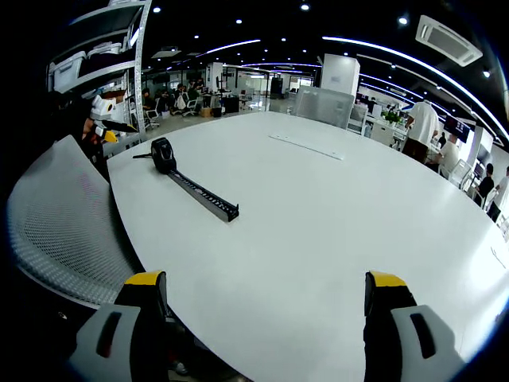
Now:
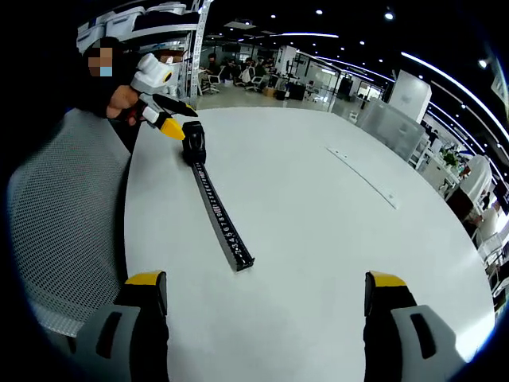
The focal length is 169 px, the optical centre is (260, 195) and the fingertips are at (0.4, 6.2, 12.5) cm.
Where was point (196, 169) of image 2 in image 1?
[172, 175]
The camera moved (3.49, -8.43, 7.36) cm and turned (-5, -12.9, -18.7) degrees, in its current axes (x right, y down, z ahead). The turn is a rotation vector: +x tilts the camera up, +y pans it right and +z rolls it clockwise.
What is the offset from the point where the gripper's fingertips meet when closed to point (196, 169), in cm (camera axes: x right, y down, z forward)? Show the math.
Same point in image 1: (172, 175)
Lens distortion: too large to triangulate
Depth by eye ≈ 32.2 cm
Right of the camera ≈ -12.9 cm
Down from the camera ≈ -5.2 cm
Offset = (right, down, depth) − fingertips = (-12.9, -5.2, 32.2) − (0.4, 6.2, 12.5) = (-13.3, -11.4, 19.7) cm
Would the fingertips close on that exact spot? no
